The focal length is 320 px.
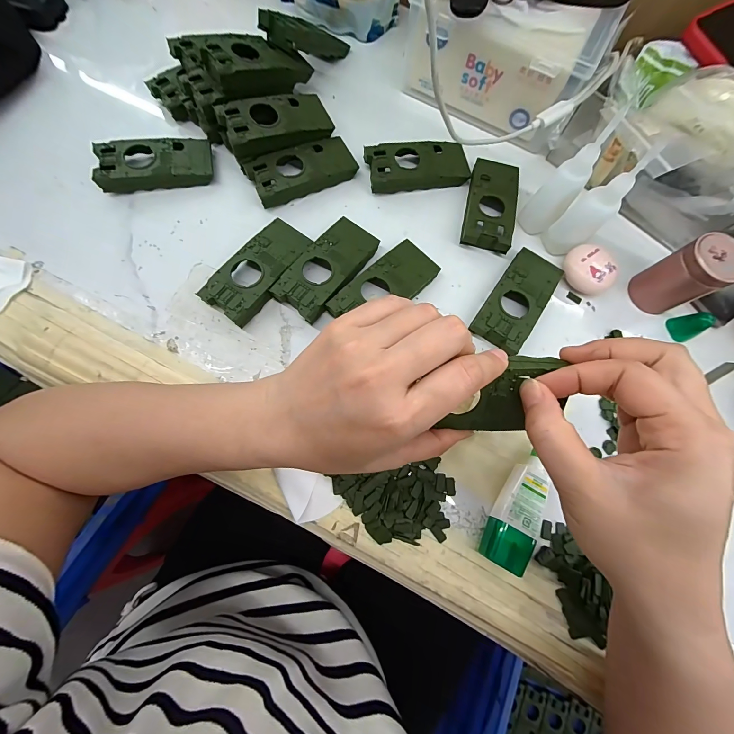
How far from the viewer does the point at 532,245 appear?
31.9 cm

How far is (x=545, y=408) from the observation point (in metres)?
0.16

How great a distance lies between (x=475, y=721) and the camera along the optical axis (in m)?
0.65

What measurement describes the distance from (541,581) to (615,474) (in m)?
0.15

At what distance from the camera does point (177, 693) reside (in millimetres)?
181

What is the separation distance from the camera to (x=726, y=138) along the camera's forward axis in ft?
0.80

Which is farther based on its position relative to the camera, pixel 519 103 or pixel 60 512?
pixel 519 103

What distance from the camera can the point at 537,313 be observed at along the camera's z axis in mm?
285

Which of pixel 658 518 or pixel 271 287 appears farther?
pixel 271 287

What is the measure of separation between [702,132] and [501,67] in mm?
177

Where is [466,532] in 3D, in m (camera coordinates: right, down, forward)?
(0.078, 0.130, 0.252)

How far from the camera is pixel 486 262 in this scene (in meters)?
0.31

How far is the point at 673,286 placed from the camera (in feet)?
0.92

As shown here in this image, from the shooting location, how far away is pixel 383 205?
327 mm

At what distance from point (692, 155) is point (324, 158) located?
1.012 feet

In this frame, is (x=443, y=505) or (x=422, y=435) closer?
(x=422, y=435)

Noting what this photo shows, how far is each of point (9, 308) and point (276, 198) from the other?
0.818 ft

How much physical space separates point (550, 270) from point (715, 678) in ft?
0.92

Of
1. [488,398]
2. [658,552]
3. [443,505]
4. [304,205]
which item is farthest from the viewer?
[304,205]

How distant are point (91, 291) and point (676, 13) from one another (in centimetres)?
61.3

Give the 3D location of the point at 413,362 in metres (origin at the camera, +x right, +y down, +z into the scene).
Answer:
(0.021, -0.002, 0.143)

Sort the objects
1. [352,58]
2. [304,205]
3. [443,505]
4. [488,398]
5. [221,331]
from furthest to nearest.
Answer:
1. [352,58]
2. [304,205]
3. [221,331]
4. [443,505]
5. [488,398]

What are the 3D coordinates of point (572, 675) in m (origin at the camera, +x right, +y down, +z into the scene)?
(0.149, 0.223, 0.232)
